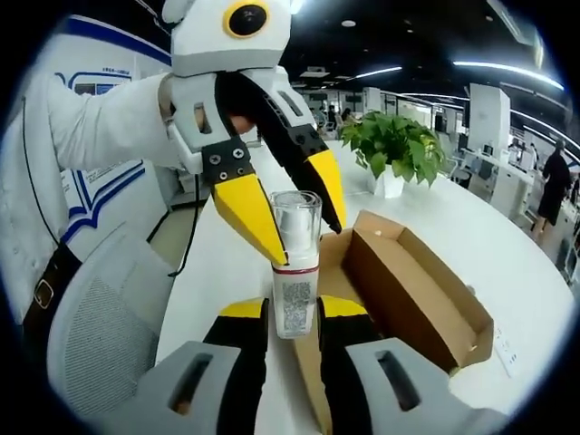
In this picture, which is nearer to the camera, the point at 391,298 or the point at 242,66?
the point at 242,66

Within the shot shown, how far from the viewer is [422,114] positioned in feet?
14.334

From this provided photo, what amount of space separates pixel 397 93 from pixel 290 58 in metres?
3.729

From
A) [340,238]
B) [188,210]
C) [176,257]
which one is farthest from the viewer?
[188,210]

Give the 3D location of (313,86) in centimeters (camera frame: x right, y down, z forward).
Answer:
(76.2, -450.0, 560.0)

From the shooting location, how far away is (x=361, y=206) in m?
0.576

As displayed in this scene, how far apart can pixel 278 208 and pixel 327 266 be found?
290 mm

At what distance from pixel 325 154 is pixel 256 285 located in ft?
0.995

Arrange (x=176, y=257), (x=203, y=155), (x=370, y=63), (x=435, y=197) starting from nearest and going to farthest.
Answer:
1. (x=203, y=155)
2. (x=435, y=197)
3. (x=176, y=257)
4. (x=370, y=63)

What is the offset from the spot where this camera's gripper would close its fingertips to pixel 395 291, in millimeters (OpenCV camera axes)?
(133, 51, 94)

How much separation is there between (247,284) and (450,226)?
0.589m

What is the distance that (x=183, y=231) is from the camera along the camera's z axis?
6.321ft

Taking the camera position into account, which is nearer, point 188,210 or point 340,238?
point 340,238

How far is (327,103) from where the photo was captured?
5.764 metres

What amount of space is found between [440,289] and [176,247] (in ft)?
6.724

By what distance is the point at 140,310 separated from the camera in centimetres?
24.0

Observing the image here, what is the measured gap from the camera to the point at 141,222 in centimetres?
168.7

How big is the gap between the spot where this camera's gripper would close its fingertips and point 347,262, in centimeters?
25.0

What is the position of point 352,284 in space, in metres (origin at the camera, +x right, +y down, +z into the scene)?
(0.112, 0.128, 0.324)

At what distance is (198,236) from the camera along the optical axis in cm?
49.4

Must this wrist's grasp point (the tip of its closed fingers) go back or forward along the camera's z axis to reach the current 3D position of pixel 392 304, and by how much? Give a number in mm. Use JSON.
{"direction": "forward", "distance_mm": 98}

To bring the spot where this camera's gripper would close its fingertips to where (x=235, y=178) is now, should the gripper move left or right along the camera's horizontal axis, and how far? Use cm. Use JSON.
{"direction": "left", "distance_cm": 3.6}

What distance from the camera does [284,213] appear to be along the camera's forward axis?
0.093m

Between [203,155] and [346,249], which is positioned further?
[346,249]

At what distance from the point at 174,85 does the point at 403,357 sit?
0.559 feet

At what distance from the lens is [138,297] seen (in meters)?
0.247

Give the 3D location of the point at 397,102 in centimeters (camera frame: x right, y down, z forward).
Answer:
(356.4, -376.4, 489.8)
